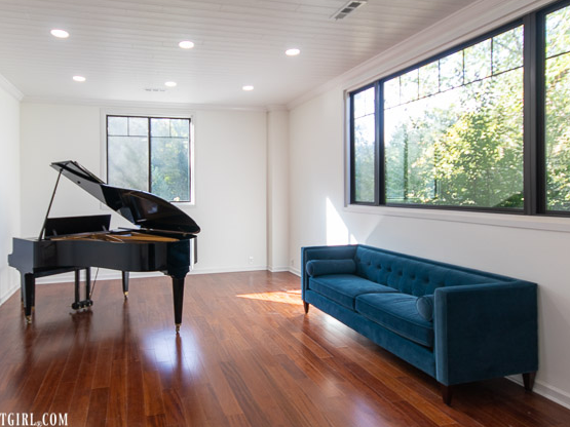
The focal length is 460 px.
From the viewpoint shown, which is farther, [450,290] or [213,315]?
[213,315]

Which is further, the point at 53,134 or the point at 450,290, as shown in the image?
the point at 53,134

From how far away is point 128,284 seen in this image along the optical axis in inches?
252

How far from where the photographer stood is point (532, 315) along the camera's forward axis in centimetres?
307

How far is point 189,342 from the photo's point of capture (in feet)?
13.5

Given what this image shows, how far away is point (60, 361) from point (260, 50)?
11.0 feet

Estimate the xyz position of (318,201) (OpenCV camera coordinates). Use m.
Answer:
(0.48, -0.17, 6.58)

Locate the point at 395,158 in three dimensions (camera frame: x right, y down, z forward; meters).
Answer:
(1.19, -0.59, 4.95)

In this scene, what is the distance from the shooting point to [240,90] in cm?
650

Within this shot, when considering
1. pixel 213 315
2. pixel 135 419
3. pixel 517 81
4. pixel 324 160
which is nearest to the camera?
pixel 135 419

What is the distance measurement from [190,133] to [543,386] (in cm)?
607

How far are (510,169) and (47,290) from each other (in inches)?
230

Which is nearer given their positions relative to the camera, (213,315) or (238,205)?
(213,315)

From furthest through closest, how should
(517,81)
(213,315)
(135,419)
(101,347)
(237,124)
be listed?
1. (237,124)
2. (213,315)
3. (101,347)
4. (517,81)
5. (135,419)

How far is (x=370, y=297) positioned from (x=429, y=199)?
1234 mm

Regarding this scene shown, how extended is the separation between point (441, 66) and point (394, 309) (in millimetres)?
2316

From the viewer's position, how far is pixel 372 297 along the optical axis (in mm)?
3747

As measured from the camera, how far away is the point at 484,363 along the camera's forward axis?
9.65 feet

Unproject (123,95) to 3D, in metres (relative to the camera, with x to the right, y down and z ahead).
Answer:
(-2.38, -1.74, 6.76)

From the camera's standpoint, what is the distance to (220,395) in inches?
119

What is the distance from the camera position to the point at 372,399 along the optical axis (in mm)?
2977

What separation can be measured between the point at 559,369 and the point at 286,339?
214cm

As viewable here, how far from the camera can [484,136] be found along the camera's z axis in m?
3.71
